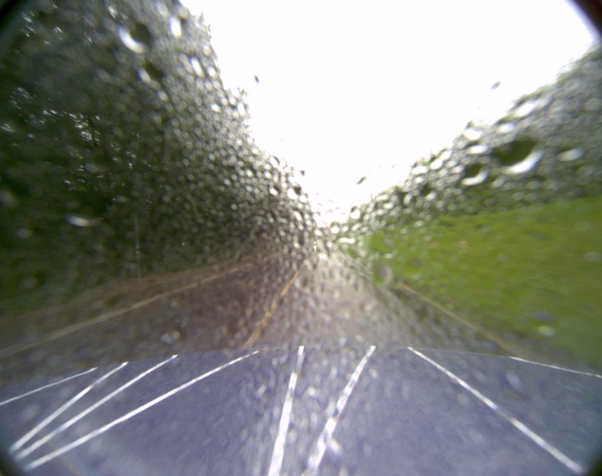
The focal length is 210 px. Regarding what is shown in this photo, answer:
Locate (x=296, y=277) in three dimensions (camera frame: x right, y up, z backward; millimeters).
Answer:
(-228, -1594, -9146)

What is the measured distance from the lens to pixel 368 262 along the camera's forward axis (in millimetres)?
11280

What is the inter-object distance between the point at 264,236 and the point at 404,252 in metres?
17.8

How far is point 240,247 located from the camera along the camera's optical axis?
19.4 metres

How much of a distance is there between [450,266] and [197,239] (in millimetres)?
12393

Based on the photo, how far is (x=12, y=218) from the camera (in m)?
4.58

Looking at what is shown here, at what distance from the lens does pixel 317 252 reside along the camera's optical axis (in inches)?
927

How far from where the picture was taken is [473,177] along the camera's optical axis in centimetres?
902

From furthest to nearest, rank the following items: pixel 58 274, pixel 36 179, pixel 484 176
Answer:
1. pixel 484 176
2. pixel 58 274
3. pixel 36 179

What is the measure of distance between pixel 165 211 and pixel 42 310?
525 centimetres

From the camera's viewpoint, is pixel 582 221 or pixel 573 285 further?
pixel 582 221

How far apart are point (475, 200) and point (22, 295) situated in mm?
15051

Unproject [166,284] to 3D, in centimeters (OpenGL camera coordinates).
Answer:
(-546, -176, -853)

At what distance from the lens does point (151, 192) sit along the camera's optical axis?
9.41 meters

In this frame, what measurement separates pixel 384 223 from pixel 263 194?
40.0ft

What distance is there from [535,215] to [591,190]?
1551mm

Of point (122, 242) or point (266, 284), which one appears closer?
point (266, 284)

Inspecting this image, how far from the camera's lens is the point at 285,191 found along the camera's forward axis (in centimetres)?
2698

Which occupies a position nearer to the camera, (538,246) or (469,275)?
(538,246)

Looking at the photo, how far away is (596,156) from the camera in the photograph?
16.3 ft

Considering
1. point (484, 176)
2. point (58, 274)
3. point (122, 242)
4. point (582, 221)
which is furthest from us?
point (122, 242)

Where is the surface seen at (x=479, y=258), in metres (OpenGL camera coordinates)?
(4.32, -0.44, -5.16)

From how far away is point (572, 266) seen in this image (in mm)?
3321
